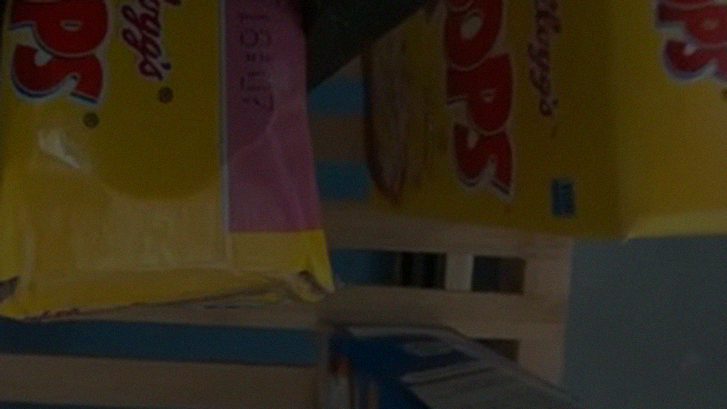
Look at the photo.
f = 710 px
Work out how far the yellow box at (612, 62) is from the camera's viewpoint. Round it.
0.11 m.
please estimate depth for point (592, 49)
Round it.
0.12 m.
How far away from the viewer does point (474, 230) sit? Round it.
0.24 m.
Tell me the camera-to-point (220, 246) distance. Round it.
0.08 m.
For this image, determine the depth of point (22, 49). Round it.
0.07 m.
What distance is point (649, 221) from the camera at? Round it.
0.11 m.
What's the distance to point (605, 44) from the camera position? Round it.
0.11 m.
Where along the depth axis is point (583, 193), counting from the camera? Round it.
0.12 m.
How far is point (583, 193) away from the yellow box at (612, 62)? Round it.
0.02 m.
